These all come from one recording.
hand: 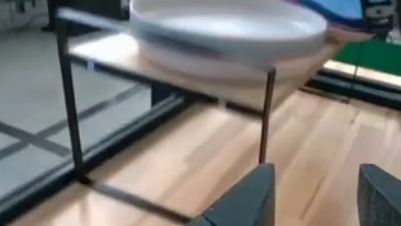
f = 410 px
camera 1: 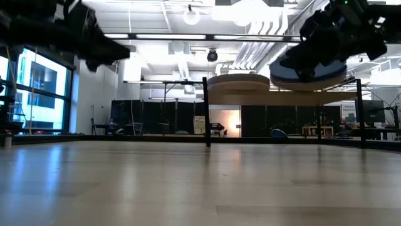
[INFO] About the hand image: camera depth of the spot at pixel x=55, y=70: 293.3 centimeters.
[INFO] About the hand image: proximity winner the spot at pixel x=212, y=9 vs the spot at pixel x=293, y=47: The spot at pixel x=293, y=47.
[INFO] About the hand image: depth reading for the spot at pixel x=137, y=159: 50.7 centimeters.
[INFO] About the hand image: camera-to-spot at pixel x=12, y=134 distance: 218.6 centimeters.
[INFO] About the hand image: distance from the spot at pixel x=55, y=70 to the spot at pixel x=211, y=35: 278.7 centimeters.
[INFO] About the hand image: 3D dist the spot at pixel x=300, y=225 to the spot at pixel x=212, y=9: 24.1 centimeters.
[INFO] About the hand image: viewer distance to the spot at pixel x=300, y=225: 40.2 centimeters.
